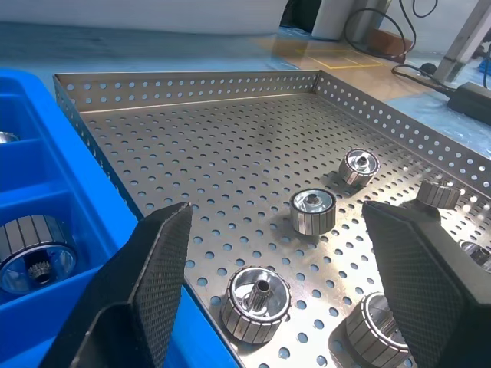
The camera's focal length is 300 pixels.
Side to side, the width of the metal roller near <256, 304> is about 3.3 cm.
